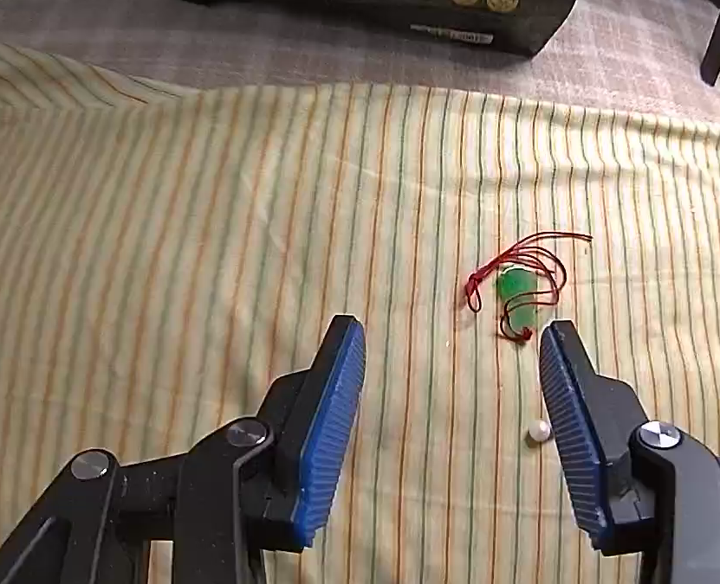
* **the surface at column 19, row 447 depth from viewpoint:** 18.5 cm
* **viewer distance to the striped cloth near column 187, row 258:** 21.8 cm
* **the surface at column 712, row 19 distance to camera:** 32.1 cm
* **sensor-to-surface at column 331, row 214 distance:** 23.1 cm
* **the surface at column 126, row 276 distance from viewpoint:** 21.2 cm
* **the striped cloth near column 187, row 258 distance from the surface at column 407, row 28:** 17.1 cm
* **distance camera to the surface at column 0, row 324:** 19.8 cm
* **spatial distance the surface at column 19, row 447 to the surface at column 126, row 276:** 9.1 cm
